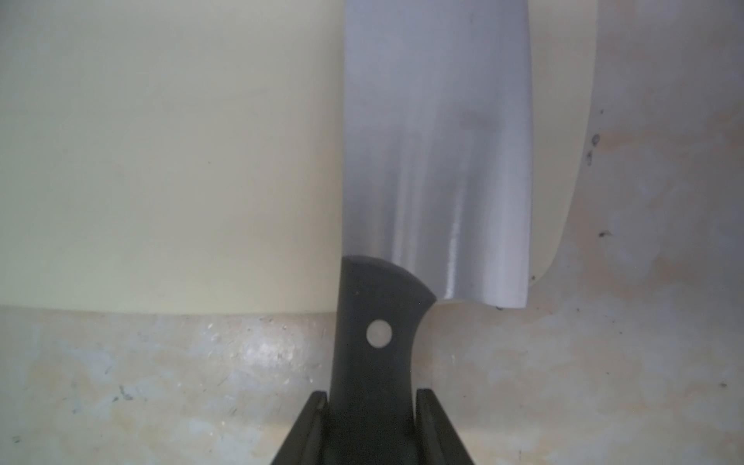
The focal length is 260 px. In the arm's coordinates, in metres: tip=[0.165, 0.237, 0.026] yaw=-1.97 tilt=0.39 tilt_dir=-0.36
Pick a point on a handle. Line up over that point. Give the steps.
Handle: pixel (370, 431)
Going straight down, the gripper lands at: (370, 388)
Error right in the picture ≈ 0.000 m
Error up in the picture ≈ 0.002 m
Picture right, in the arm's axes = (cos(yaw), sin(yaw)) = (cos(-1.97), sin(-1.97)) = (-0.389, -0.921)
Picture up, in the arm's axes = (-sin(yaw), cos(yaw)) = (0.921, -0.389)
Move = error right * picture right + error up * picture up = 0.000 * (-0.389, -0.921) + 0.002 * (0.921, -0.389) = (0.002, -0.001) m
New position = tip + move = (0.165, 0.237) + (0.002, -0.001) = (0.167, 0.236) m
Distance to move = sqrt(0.002^2 + (-0.001)^2) = 0.002 m
Already lined up (within 0.02 m)? 0.002 < 0.02, so yes
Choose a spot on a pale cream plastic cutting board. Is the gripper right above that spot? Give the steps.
Pale cream plastic cutting board: pixel (171, 107)
Going straight down, the gripper lands at: (370, 388)
Error right in the picture ≈ -0.076 m
Error up in the picture ≈ 0.095 m
Picture right, in the arm's axes = (cos(yaw), sin(yaw)) = (cos(-1.97), sin(-1.97)) = (-0.389, -0.921)
Picture up, in the arm's axes = (-sin(yaw), cos(yaw)) = (0.921, -0.389)
Move = error right * picture right + error up * picture up = -0.076 * (-0.389, -0.921) + 0.095 * (0.921, -0.389) = (0.117, 0.033) m
New position = tip + move = (0.165, 0.237) + (0.117, 0.033) = (0.282, 0.270) m
Distance to move = sqrt(0.117^2 + 0.033^2) = 0.122 m
Lined up (within 0.02 m)? 0.122 >= 0.02, so no
